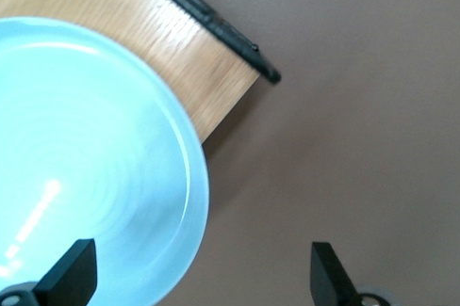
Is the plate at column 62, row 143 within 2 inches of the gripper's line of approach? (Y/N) N
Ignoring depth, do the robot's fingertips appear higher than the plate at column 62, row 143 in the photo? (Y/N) N
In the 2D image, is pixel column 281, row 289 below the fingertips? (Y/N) Y
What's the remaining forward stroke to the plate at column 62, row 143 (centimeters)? 5.5 centimeters
